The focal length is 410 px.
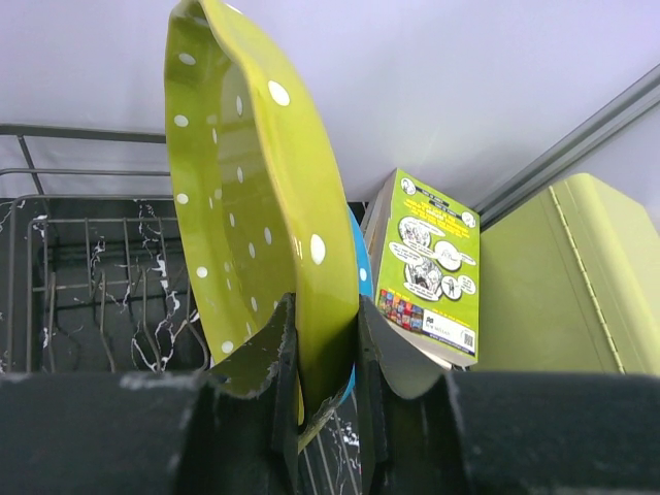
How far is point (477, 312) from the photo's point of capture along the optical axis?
438 mm

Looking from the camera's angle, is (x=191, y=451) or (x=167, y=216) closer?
(x=191, y=451)

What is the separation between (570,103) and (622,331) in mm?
263

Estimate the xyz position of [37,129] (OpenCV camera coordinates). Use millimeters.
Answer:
(-214, -89, 288)

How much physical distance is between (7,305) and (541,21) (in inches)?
19.37

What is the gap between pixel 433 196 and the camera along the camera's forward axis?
1.611 feet

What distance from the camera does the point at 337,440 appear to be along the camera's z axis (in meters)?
0.38

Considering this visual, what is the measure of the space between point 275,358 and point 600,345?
1.184 feet

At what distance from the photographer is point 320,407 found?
0.12 meters

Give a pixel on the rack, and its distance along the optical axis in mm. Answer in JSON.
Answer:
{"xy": [93, 237], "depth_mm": 369}

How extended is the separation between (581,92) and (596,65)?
0.04 metres

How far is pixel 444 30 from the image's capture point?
0.32 metres

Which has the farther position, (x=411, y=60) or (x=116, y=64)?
(x=411, y=60)

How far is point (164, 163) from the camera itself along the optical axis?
36.4cm

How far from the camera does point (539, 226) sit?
1.386 feet

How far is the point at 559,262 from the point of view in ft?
1.30

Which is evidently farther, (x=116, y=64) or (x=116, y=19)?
(x=116, y=64)

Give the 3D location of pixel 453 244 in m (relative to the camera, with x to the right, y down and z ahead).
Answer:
(0.138, -0.008, 0.468)
